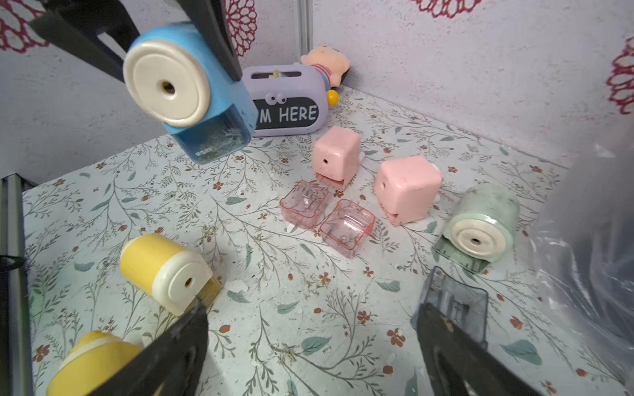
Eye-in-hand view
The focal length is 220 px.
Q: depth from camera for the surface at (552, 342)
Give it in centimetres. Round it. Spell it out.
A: Twenty-two centimetres.
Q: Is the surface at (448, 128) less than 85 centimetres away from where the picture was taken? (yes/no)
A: Yes.
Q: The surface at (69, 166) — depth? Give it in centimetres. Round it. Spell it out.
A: Forty-six centimetres.
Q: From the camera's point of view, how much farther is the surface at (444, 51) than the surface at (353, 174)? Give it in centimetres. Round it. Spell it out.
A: Ten centimetres.
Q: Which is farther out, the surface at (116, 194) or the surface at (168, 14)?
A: The surface at (168, 14).
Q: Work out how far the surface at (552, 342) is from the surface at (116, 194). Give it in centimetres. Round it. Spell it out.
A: Sixty-one centimetres.
